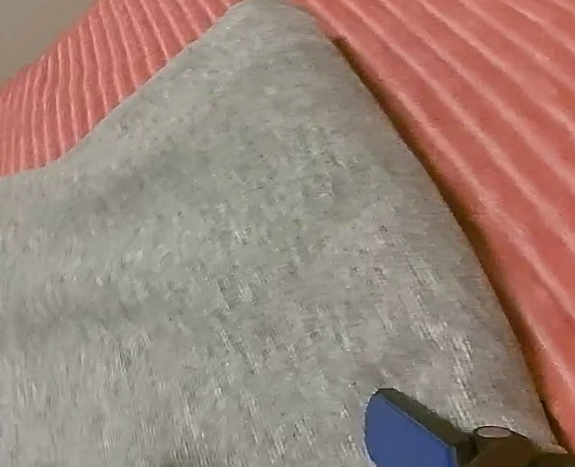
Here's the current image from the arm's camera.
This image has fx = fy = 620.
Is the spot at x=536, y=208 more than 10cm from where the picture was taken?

yes

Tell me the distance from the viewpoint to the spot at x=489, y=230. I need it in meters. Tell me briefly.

The camera is separated from the spot at x=489, y=230 by 0.194m.

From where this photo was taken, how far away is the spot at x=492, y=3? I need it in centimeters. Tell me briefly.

The range from the camera to the spot at x=492, y=3 is 24.9cm.

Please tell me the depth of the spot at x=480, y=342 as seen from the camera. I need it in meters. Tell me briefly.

Seen from the camera, the spot at x=480, y=342 lies at a depth of 0.154m.

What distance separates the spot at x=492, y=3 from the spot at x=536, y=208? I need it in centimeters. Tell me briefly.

Measured in 3D, the distance from the spot at x=492, y=3 to the spot at x=536, y=208 is 10.9cm.

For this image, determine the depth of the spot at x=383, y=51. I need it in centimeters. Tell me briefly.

The range from the camera to the spot at x=383, y=51 is 27.3cm.

